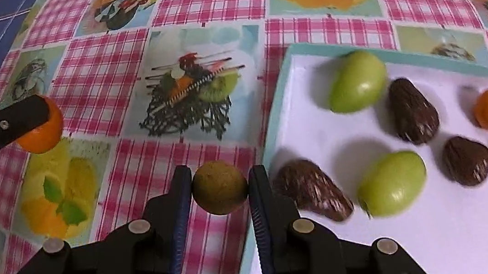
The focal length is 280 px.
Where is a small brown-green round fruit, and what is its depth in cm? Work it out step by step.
Location: (220, 187)
Opposite edges: (219, 159), (219, 215)
Span in pixels = 215 − 159 = 56 px
Real span ≈ 2.5 cm
Distance from the camera = focal length × real span / span in pixels = 280 × 2.5 / 56 = 12.5 cm
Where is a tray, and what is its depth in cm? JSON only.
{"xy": [396, 57], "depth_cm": 18.6}
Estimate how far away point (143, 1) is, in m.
0.32
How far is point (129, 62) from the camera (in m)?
0.28
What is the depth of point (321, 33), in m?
0.23
